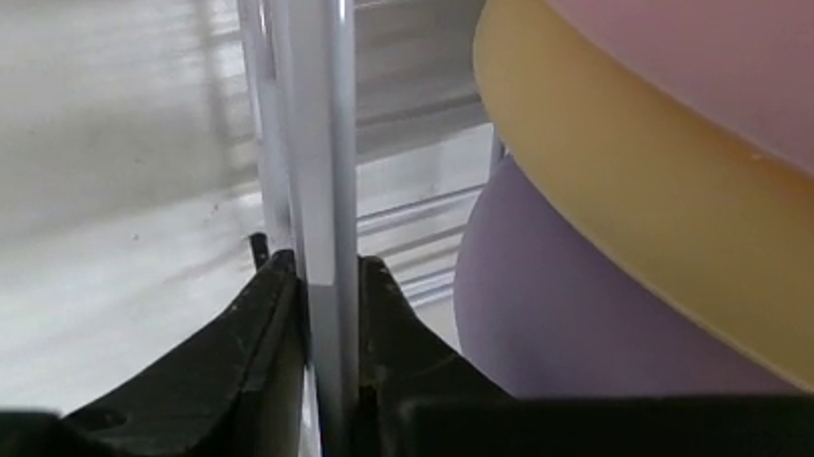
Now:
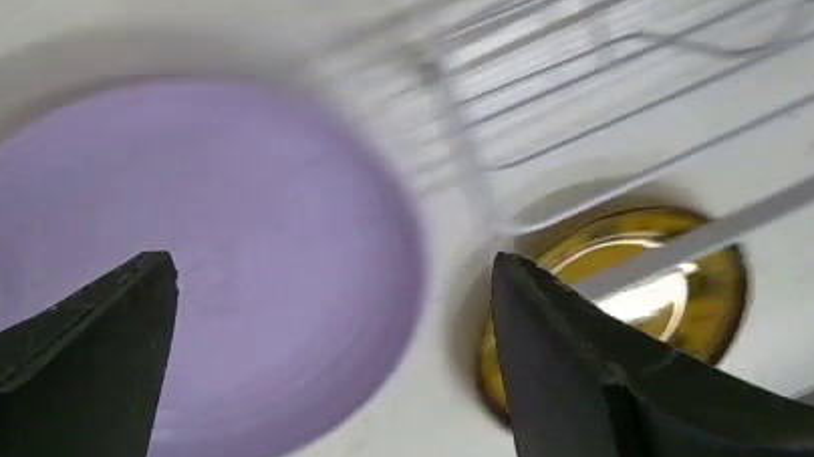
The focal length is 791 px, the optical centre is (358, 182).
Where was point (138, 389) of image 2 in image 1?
on the gripper
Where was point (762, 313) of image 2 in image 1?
hidden
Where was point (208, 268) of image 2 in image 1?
out of view
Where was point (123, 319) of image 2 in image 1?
on the gripper
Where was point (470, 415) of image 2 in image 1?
out of view
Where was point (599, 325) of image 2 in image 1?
on the gripper
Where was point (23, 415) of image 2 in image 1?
on the gripper
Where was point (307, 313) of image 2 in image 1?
out of view
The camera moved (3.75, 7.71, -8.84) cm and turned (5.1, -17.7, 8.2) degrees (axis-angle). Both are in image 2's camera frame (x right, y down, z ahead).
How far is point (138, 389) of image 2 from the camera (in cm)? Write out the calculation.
Match in image 1: it moves with the camera, so can't triangulate
Estimated depth: about 12.7 cm
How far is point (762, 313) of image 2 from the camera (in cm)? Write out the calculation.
Match in image 1: hidden, so can't triangulate
Estimated depth: about 43.8 cm
